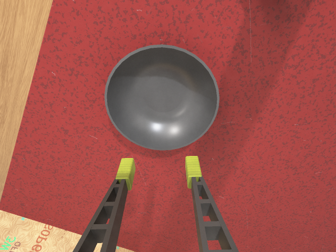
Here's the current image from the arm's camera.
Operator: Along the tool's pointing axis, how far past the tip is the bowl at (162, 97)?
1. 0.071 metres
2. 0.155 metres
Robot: 2
